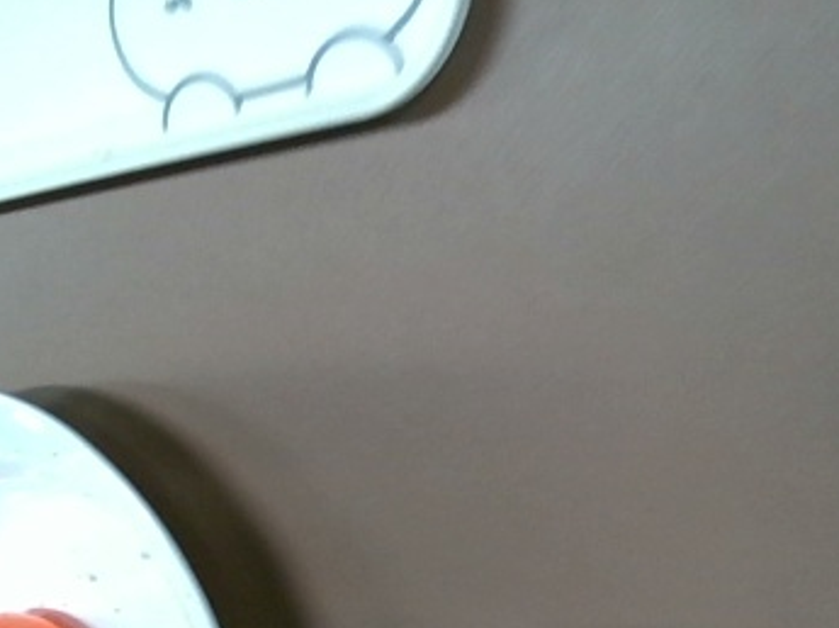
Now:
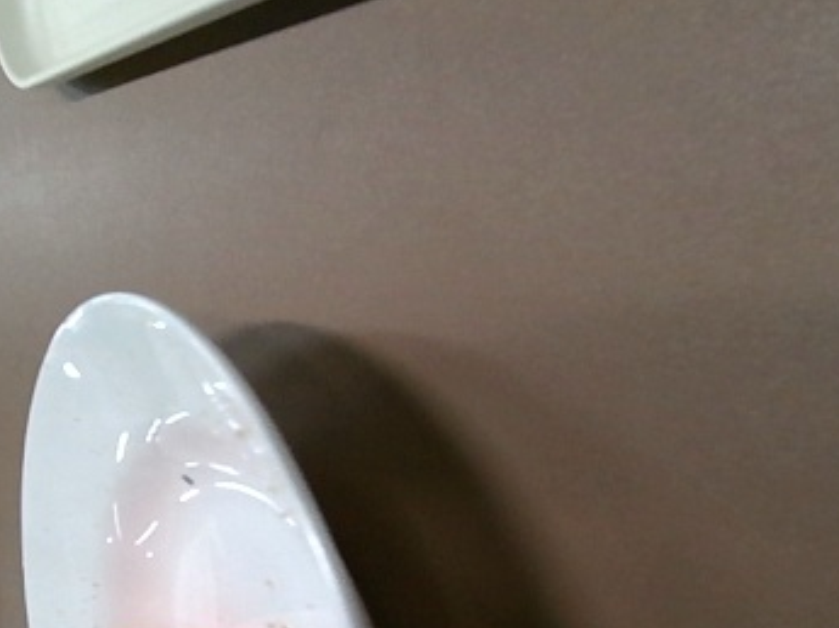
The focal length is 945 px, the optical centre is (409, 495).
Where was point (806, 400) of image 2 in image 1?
[313, 380]
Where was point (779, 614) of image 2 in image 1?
[328, 475]
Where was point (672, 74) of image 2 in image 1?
[225, 245]
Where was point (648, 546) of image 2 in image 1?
[268, 462]
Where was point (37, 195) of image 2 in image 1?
out of view
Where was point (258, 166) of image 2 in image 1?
out of view
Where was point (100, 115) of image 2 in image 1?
out of view
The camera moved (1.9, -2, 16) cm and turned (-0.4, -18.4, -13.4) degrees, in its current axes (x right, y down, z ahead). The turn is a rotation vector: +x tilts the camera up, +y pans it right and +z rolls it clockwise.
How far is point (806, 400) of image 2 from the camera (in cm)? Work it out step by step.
Same point in image 1: (313, 380)
Lens distortion: small
With the camera's turn undone = (313, 380) rotated by (0.4, 18.4, 13.4) degrees = (649, 387)
Disparity in x = 649 - 806 = -157 px
Pixels from centre = 649 - 409 = 240 px
Depth = (focal length * move right - pixels from centre * move ahead) / disparity = (945 * 1.9 - 240 * 16) / (-157) = (1795.5 - 3840) / (-157) = -2044.5 / (-157) = 13.0 cm
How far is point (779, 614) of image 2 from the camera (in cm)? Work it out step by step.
Same point in image 1: (328, 475)
Lens distortion: small
With the camera's turn undone = (328, 475) rotated by (0.4, 18.4, 13.4) degrees = (641, 485)
Disparity in x = 641 - 779 = -138 px
Pixels from centre = 641 - 409 = 232 px
Depth = (focal length * move right - pixels from centre * move ahead) / disparity = (945 * 1.9 - 232 * 16) / (-138) = (1795.5 - 3712) / (-138) = -1916.5 / (-138) = 13.9 cm
